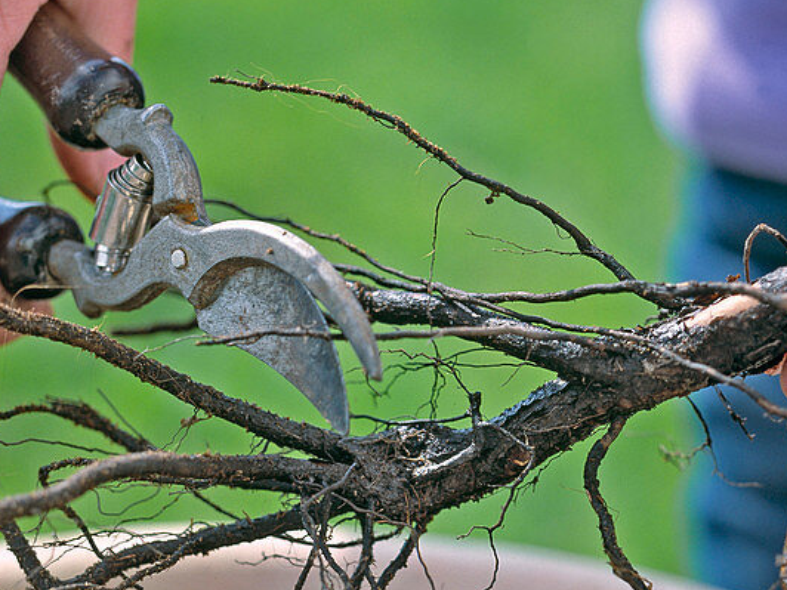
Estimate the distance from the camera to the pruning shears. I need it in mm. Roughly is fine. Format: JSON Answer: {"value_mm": 581}
